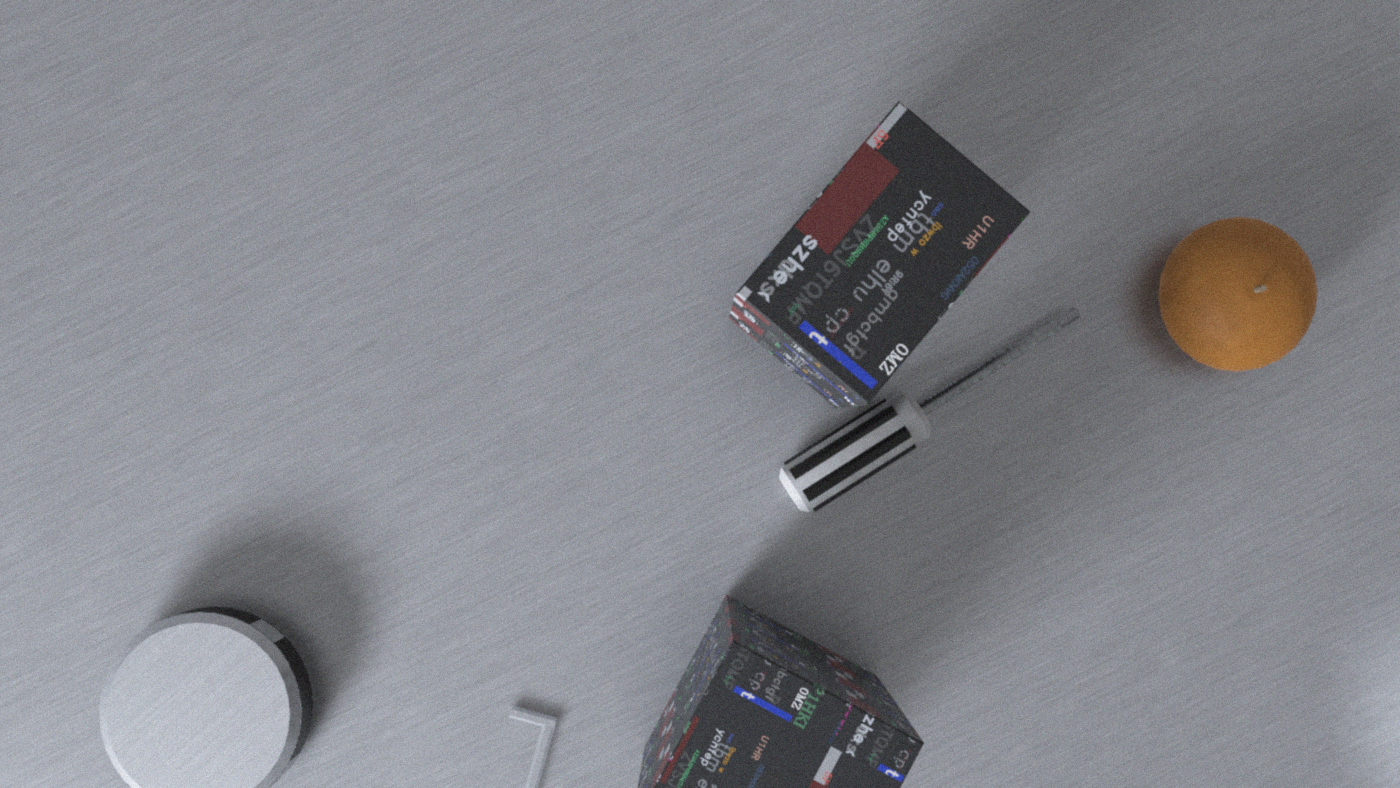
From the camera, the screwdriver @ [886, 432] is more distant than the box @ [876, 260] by 6 inches.
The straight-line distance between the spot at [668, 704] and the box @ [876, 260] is 10 inches.
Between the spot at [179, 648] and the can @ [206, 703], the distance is 1 inch.
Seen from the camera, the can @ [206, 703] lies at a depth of 34 inches.
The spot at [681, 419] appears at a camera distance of 35 inches.
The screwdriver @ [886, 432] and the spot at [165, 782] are 13 inches apart.
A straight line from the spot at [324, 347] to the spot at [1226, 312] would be 15 inches long.
